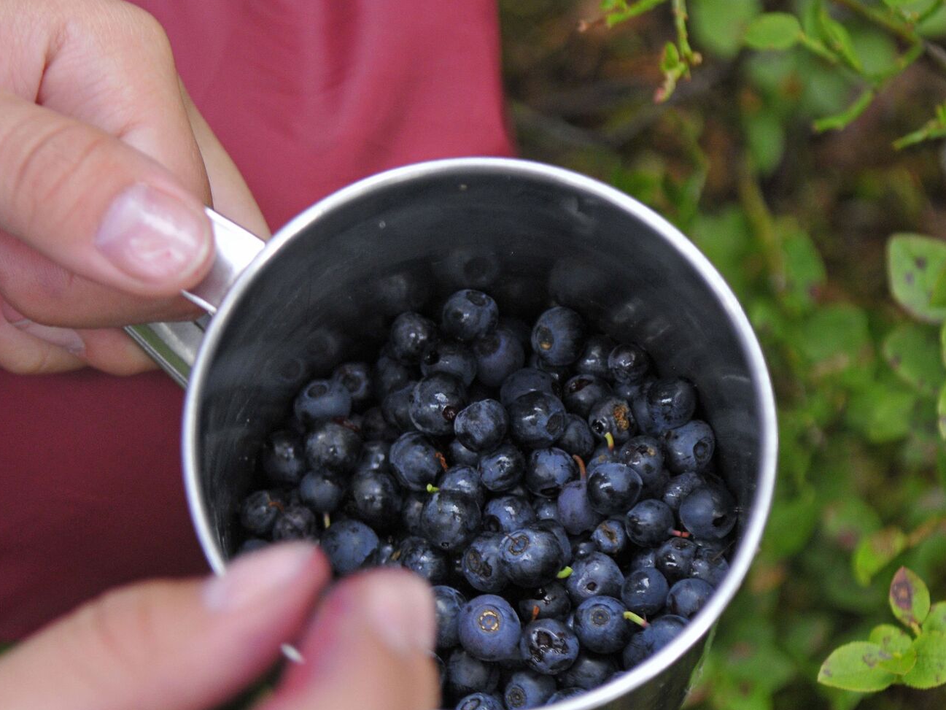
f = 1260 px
- i wonder if the pile of blueberries is wider than 50 mm
(yes/no)
- Yes
- Which is the far one, the green leaf at x=930, y=277 or the cup rim?
- The green leaf
